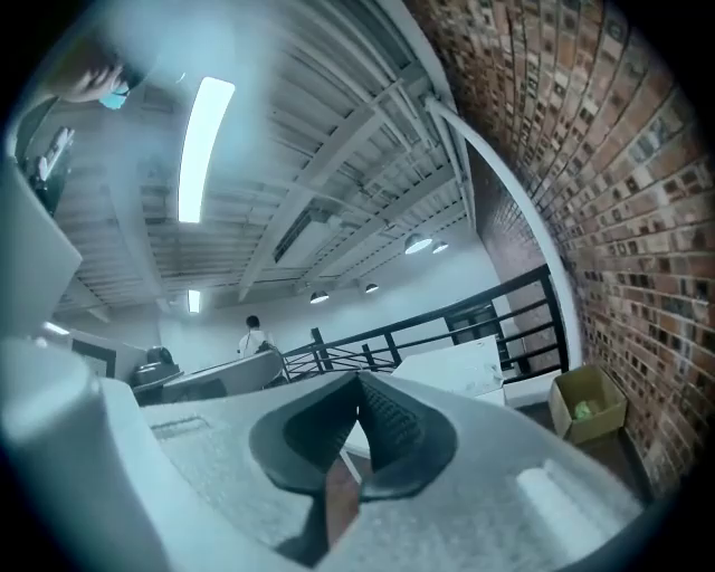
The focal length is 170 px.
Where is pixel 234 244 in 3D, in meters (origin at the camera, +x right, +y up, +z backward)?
(-2.133, 0.726, -2.468)

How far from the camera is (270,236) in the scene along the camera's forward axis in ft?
7.89

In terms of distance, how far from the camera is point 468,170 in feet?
6.40

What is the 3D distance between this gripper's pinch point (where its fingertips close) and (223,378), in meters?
0.10

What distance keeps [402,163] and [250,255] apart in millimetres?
3160

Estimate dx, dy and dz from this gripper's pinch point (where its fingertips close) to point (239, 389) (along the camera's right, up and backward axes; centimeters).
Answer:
(-9.0, -3.0, -0.1)

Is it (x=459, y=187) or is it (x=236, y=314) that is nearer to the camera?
(x=459, y=187)

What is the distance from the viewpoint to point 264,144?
1.26m

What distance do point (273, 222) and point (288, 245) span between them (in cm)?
53.5

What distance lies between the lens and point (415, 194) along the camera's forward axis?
2879 millimetres

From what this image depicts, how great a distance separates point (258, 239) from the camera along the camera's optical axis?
8.801 ft

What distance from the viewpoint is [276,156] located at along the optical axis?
4.793ft

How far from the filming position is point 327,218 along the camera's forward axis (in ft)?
8.35

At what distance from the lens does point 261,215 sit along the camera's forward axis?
2.18 m

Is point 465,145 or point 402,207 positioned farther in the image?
point 402,207

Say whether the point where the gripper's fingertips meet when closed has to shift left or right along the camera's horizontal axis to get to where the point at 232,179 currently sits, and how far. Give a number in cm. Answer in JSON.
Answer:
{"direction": "left", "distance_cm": 140.3}

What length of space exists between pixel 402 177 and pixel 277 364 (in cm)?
319.0

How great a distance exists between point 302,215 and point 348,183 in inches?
33.55

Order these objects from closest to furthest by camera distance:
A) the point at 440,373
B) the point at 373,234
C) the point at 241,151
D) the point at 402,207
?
the point at 440,373 → the point at 241,151 → the point at 402,207 → the point at 373,234

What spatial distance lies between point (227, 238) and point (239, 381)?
3.10m

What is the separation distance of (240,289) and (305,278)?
188.0 cm

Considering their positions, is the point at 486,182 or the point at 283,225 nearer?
the point at 486,182

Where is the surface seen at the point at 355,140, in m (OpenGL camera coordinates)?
(-0.031, 1.411, -1.333)

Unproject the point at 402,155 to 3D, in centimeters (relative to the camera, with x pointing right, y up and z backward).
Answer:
(54.3, 162.6, -176.5)

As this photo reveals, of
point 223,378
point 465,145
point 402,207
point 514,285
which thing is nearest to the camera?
point 223,378

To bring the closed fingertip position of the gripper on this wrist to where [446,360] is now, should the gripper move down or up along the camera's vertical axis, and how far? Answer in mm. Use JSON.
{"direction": "down", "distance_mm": 360}

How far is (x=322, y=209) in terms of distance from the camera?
8.327 feet
